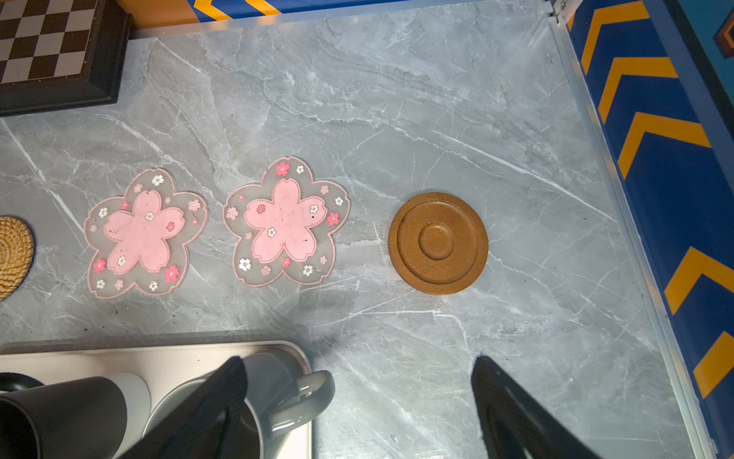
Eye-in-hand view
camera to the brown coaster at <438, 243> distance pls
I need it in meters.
0.29
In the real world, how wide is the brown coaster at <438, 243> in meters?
0.11
